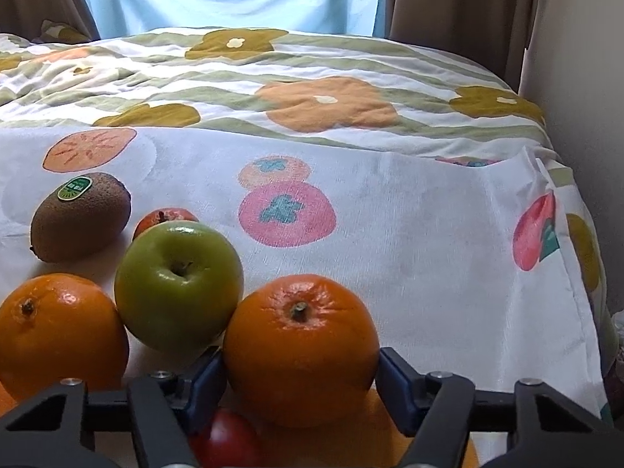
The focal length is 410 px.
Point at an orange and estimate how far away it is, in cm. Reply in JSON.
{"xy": [301, 349], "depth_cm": 11.6}
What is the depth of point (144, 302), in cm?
14.2
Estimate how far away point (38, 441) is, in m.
0.06
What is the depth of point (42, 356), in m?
0.12
